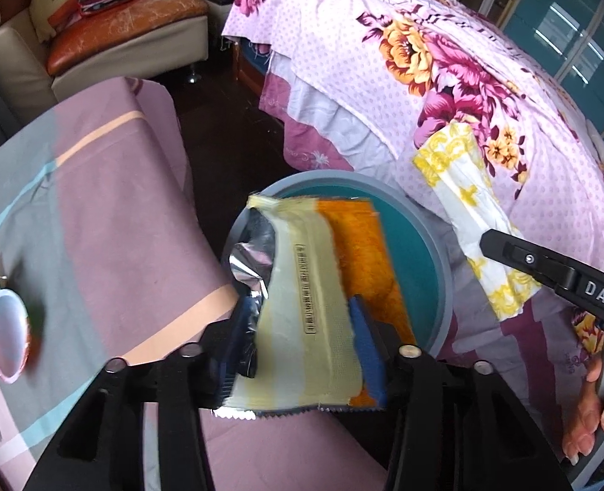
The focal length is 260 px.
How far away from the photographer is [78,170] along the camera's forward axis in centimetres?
16.3

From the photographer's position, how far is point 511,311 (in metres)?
0.127

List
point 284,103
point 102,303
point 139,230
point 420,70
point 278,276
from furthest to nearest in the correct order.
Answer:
point 284,103, point 420,70, point 139,230, point 102,303, point 278,276

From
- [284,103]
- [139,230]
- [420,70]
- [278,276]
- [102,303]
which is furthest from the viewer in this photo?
[284,103]

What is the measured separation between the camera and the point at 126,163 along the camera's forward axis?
0.573 feet

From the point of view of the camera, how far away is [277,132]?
88.3 cm

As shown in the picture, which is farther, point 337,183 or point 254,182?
point 254,182

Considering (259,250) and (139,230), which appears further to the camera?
(139,230)

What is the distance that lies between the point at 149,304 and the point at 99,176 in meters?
0.123

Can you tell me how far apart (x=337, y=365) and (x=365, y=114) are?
14.69 inches

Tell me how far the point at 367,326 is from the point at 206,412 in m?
0.110

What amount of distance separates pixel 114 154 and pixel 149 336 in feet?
0.522

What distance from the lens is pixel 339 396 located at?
0.089 m

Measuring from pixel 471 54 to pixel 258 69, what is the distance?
510 millimetres

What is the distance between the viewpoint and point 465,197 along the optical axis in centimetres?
13.7

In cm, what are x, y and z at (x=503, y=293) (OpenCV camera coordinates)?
(13.1, 3.2, 13.1)

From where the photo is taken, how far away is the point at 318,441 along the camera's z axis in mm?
128

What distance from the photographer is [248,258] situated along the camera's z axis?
0.125 meters

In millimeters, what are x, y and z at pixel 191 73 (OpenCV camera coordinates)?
(-497, -772, 915)

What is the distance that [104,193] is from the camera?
161 mm

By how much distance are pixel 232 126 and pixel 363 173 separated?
65.9 centimetres

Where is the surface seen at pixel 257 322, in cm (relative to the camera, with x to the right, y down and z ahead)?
(-1.8, 3.1, 10.0)

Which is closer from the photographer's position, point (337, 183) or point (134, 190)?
point (134, 190)
